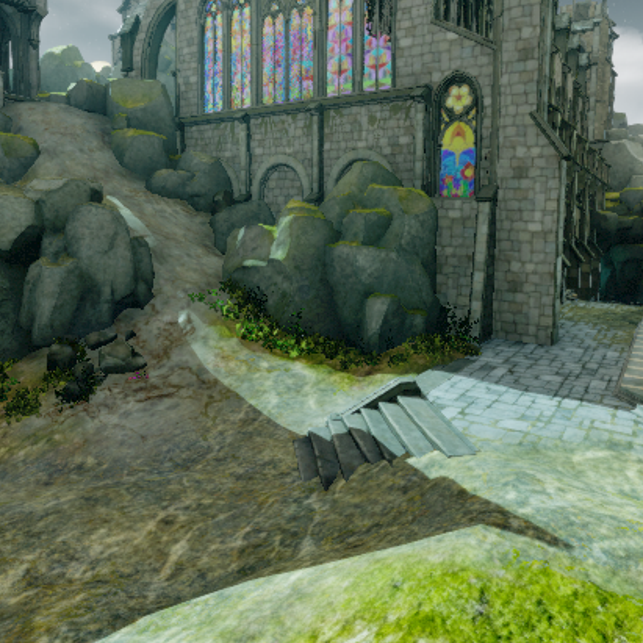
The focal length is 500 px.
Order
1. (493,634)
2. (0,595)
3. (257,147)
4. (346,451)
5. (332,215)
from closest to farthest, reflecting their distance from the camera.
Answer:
(493,634), (0,595), (346,451), (332,215), (257,147)

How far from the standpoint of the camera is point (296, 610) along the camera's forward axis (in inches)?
244

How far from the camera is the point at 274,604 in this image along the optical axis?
6.54m

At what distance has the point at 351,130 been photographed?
2314cm

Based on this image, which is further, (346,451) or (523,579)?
(346,451)

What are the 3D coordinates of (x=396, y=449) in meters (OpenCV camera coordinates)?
(1.74, 2.76, 11.32)

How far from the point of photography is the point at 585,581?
5.49 metres

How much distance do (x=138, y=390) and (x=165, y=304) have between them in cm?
413

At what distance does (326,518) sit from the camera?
9384 millimetres

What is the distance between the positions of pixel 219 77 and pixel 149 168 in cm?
941

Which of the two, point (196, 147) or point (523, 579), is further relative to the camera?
point (196, 147)

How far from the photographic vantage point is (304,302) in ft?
65.7

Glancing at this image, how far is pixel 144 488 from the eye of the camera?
11.7 m

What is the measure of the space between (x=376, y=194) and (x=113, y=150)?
1480 cm

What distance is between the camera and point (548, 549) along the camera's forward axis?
6072 mm

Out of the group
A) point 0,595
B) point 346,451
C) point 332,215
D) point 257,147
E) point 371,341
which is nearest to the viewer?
point 0,595

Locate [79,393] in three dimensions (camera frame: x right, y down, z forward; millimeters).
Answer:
(-6840, 1928, 15946)

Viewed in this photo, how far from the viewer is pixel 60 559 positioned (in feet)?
30.9

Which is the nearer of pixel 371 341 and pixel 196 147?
pixel 371 341

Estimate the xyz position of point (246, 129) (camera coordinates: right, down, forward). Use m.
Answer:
(-3.90, -10.46, 26.68)

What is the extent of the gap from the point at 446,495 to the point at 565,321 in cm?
1939

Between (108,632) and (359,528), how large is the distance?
3.62m

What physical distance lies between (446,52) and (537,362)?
13.6m
